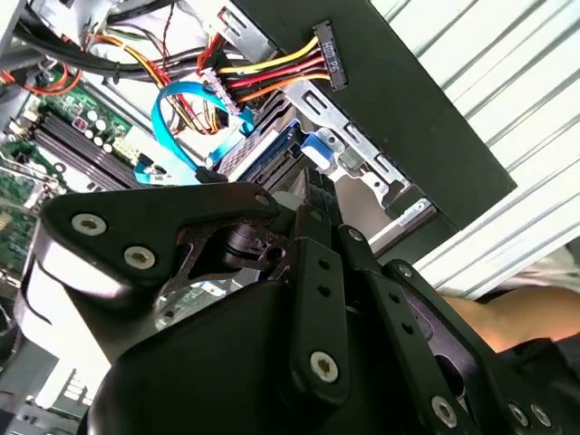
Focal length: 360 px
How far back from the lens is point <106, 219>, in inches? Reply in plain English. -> Seen from the camera, point <106, 219> lies at a depth of 3.0 in.
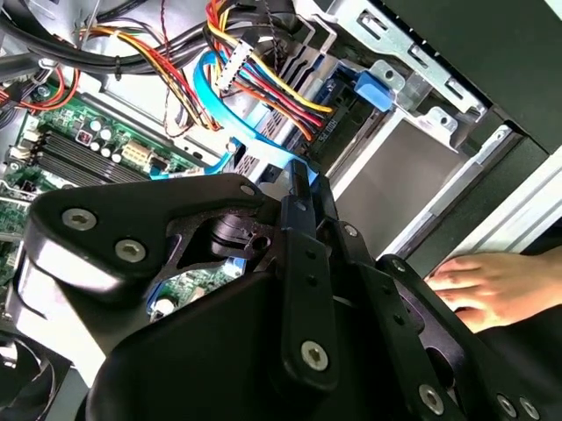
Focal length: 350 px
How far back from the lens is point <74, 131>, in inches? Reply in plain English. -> Seen from the camera, point <74, 131> lies at a depth of 11.1 in.
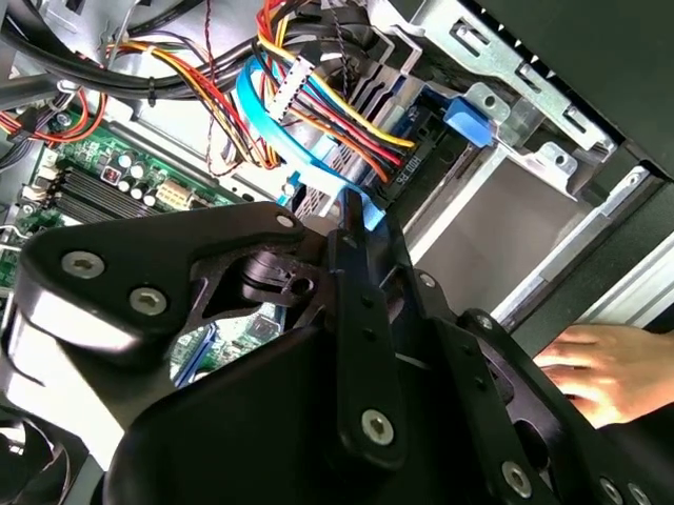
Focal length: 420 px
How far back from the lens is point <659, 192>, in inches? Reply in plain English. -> Seen from the camera, point <659, 192> lies at a depth of 5.6 in.
